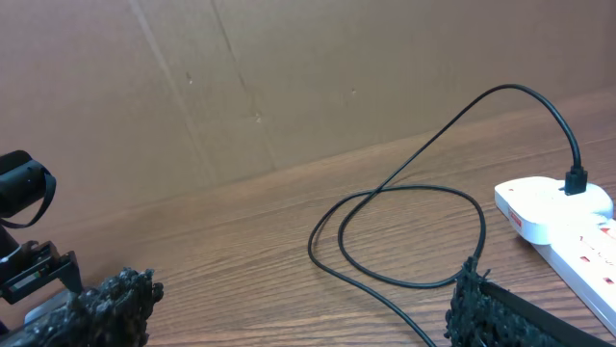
Gust hitting the white adapter on its outward-facing side: would it move left or right in the photo?
A. left
B. right
A. left
Relative to the gripper in the camera image, which side does the white adapter leave unoccupied, right or left?
A. right
B. left
B. left
